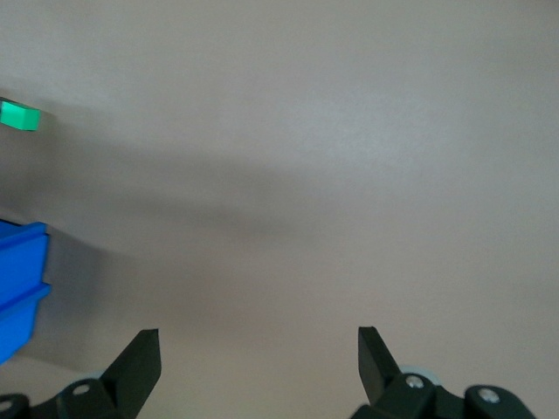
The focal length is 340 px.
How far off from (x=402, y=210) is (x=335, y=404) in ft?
1.287

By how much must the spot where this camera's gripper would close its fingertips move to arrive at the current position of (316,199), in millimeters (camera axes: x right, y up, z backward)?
(69, 79, -406)

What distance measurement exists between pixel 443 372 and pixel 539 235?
294mm

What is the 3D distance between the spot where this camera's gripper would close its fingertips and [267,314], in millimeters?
471

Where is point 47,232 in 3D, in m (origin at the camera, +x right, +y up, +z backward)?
(-0.429, -0.040, -0.614)

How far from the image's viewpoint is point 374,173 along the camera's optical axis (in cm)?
55.5

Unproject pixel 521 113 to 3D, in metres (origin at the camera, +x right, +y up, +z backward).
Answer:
(0.374, 0.153, -0.522)

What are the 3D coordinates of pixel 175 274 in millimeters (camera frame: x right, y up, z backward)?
(-192, -116, -613)

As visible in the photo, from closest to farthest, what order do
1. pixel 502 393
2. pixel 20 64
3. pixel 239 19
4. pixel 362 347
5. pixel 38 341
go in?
pixel 502 393, pixel 362 347, pixel 239 19, pixel 20 64, pixel 38 341

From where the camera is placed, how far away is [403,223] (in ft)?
1.863

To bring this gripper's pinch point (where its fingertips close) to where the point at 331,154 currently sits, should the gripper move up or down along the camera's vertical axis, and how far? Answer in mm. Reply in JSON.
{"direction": "up", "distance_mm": 151}

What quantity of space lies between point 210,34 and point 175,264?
39.1 cm

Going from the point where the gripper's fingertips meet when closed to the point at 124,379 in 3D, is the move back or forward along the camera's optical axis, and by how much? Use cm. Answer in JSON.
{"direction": "back", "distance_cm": 4.8}

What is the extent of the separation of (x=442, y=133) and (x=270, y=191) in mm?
292

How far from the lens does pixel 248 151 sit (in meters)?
0.562

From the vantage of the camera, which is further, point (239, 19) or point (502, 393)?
point (239, 19)

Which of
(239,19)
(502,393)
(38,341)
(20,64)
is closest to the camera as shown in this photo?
(502,393)

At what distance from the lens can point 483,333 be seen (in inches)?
23.47

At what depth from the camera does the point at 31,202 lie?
23.83 inches

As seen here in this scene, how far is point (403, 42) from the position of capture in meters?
0.514

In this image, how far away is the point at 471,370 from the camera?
2.006ft

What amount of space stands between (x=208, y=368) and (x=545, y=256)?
63.3 cm

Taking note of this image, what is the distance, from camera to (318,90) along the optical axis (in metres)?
0.536

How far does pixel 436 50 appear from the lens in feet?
1.683

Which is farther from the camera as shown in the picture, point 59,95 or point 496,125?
point 59,95

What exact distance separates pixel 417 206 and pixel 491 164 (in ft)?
0.435

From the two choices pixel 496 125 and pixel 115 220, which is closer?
pixel 496 125
